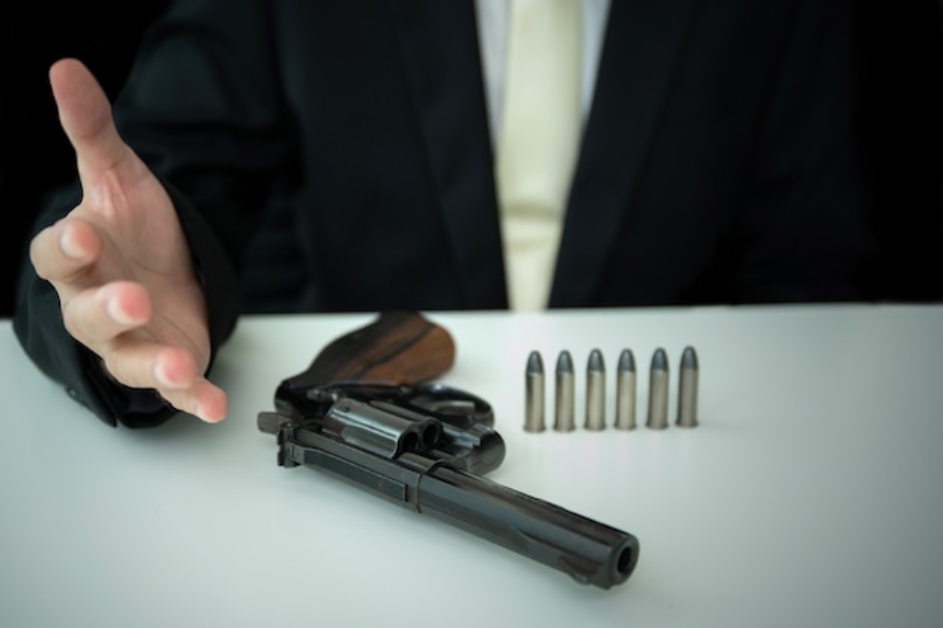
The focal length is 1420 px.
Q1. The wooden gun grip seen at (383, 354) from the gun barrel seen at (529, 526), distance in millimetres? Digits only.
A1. 183

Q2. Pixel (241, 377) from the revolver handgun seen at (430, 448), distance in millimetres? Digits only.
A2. 165

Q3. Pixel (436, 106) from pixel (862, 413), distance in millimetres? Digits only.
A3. 368

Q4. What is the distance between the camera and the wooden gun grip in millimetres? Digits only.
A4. 687

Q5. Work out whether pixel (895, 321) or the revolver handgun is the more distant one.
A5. pixel (895, 321)

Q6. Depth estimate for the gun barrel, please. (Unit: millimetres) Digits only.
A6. 526

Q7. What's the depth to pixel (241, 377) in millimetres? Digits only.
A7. 724

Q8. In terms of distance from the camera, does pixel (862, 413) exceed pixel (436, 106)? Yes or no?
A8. no

